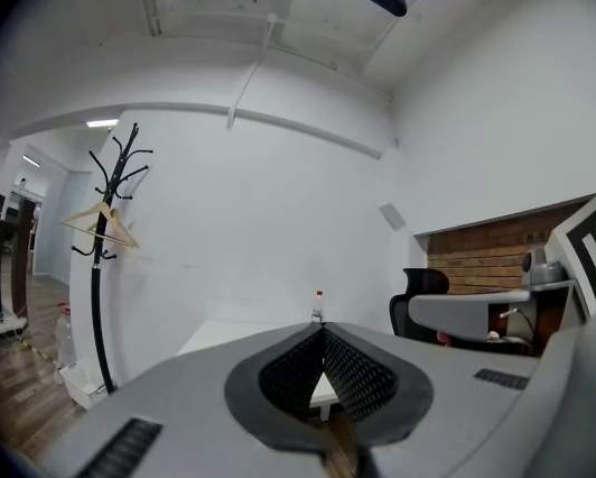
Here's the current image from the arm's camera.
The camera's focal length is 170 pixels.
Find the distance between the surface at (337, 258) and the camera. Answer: 1123 mm
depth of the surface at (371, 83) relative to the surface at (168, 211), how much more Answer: 427 mm
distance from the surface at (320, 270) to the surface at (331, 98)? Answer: 1532 mm
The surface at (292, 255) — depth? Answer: 1068 mm
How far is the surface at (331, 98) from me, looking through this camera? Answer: 1264 mm
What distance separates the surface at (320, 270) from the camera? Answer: 1089 mm
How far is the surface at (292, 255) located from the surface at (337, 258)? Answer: 309 mm
